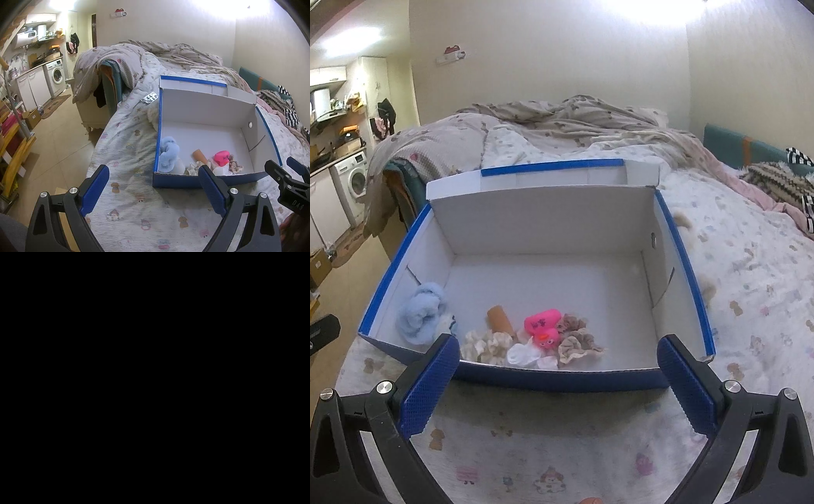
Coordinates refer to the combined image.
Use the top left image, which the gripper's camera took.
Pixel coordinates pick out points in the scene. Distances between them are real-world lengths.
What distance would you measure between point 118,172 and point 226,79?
1.190m

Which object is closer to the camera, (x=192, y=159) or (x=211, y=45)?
(x=192, y=159)

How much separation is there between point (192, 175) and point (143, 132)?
263 mm

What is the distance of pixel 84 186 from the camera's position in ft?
0.233

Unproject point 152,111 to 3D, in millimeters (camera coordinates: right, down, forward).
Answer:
(-5, -72, 421)

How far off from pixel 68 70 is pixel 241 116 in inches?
130.05

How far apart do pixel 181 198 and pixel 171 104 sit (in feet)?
0.842

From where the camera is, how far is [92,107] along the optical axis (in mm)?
835

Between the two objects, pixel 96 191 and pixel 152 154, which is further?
pixel 152 154

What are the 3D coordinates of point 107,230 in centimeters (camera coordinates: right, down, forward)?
(-9.5, 20.3, 17.1)

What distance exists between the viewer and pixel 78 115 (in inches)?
52.28

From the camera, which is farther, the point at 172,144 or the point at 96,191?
the point at 172,144

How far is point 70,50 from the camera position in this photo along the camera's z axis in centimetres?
188.3

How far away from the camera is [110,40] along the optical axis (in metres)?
1.233

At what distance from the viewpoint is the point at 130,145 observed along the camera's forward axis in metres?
0.358

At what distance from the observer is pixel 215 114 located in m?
0.352

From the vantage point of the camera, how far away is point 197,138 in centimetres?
35.4
